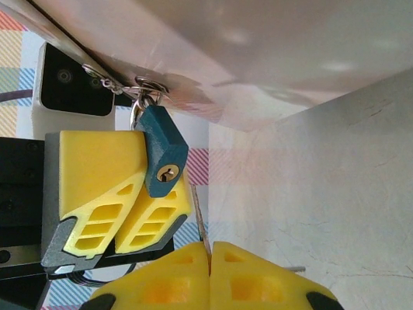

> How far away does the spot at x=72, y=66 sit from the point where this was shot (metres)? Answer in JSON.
{"value_m": 0.170}
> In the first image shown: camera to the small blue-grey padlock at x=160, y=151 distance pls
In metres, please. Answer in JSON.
{"value_m": 0.100}
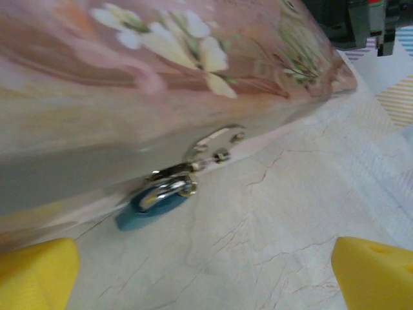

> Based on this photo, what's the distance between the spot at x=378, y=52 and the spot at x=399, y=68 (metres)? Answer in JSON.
{"value_m": 0.428}
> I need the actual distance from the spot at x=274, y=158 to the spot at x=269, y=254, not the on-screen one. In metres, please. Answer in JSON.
{"value_m": 0.080}
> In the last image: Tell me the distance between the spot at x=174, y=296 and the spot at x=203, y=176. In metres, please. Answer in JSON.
{"value_m": 0.070}
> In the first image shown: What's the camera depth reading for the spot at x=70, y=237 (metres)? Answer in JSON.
{"value_m": 0.117}
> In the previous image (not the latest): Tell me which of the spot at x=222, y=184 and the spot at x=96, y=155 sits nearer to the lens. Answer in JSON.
{"value": "spot at x=96, y=155"}
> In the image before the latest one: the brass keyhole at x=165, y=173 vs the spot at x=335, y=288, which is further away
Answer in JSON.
{"value": "spot at x=335, y=288"}
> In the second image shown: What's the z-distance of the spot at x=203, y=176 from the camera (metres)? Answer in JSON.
{"value_m": 0.161}
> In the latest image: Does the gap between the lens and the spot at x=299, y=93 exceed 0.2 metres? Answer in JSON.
{"value": false}
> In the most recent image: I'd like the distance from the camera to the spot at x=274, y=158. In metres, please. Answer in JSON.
{"value_m": 0.212}
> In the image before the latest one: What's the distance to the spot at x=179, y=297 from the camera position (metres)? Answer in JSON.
{"value_m": 0.074}
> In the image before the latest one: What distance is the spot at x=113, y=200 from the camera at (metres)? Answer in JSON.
{"value_m": 0.108}
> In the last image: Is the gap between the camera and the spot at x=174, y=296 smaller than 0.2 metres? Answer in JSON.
{"value": true}
